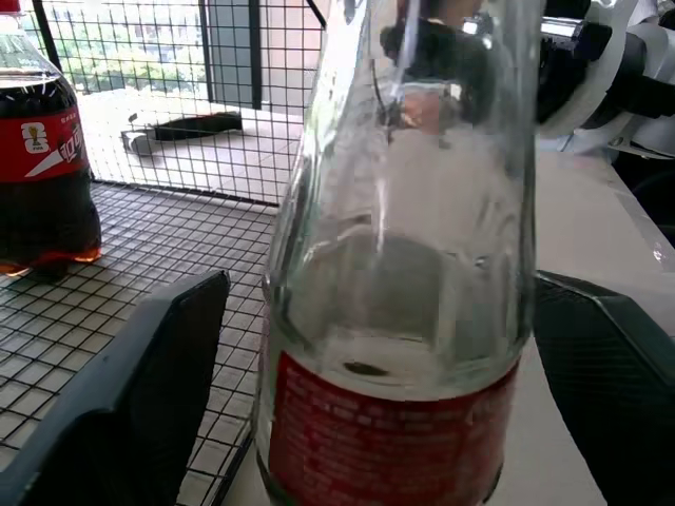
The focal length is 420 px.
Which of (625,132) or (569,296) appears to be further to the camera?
(625,132)

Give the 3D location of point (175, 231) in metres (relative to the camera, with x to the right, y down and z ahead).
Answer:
(-0.123, -0.017, 0.314)

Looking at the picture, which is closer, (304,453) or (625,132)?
(304,453)

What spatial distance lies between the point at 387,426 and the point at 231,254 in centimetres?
23.8

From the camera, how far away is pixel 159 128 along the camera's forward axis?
49.6 centimetres

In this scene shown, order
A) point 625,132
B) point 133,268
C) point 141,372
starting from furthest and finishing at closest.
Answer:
point 133,268
point 625,132
point 141,372

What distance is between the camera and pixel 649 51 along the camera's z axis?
0.186 m

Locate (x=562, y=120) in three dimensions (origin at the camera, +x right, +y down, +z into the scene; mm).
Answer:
(100, -60, 185)

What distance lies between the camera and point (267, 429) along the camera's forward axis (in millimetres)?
77

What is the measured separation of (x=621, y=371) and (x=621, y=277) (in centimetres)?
26.9

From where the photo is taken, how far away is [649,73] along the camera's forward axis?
0.187 metres

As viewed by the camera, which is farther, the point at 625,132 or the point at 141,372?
the point at 625,132

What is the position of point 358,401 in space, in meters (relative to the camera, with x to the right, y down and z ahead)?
(0.003, 0.023, 0.064)

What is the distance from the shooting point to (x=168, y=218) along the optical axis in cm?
33.0

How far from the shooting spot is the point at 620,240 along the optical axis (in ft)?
1.098

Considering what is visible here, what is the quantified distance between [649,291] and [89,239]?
36.6cm

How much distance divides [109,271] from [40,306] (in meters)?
0.044

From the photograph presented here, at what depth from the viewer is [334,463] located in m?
0.067

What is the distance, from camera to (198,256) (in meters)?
0.283

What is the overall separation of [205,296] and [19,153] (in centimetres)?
19.6

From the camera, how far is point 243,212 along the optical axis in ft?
1.110

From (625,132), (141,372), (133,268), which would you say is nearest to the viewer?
(141,372)

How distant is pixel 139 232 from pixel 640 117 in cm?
31.7
